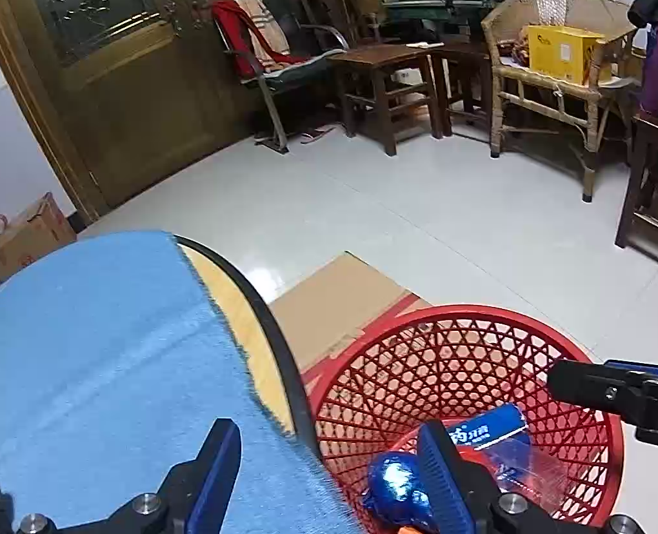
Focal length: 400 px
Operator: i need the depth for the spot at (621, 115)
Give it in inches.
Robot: Looks like 52.2 in.
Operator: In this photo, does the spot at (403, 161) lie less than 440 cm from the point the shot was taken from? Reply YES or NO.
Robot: YES
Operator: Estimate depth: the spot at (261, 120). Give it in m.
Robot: Maybe 2.720 m.
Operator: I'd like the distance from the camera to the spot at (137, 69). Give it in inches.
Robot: The spot at (137, 69) sits about 83.0 in away.
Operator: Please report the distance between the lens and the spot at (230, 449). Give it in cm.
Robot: Maybe 9.7 cm.
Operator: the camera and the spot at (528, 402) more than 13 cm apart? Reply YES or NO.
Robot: YES
